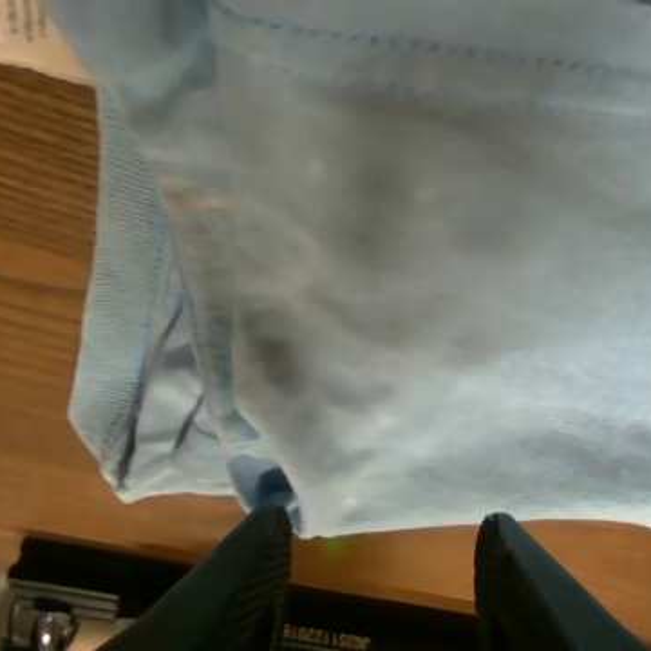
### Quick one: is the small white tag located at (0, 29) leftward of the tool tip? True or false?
true

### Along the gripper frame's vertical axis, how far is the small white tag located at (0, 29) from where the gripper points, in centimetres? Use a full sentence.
The gripper's vertical error to the small white tag located at (0, 29), expressed in its own frame, is 7 centimetres up.

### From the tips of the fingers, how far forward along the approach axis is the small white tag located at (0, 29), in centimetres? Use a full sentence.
In the gripper's forward direction, the gap from the tips to the small white tag located at (0, 29) measures 4 centimetres.

